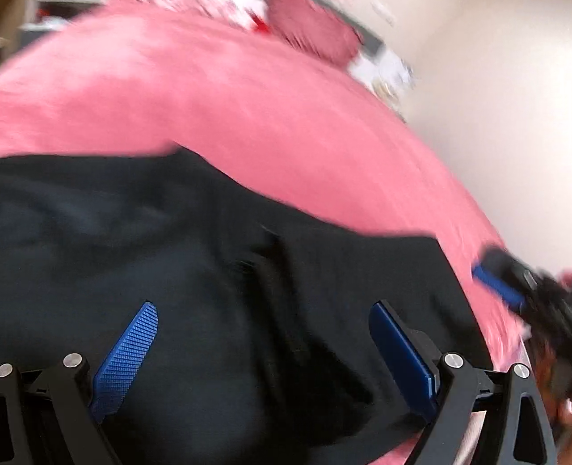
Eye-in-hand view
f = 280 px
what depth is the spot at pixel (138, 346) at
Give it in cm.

8.3

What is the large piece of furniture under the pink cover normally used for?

Sleeping or resting

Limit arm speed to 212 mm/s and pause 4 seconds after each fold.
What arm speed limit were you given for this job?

212 mm/s

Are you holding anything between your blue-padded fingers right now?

No, your fingers are open with nothing gripped between them.

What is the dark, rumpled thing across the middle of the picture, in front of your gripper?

Dark fabric, likely clothing

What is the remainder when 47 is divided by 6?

The remainder is 5, because 6 times 7 is 42 and 47 minus 42 is 5.

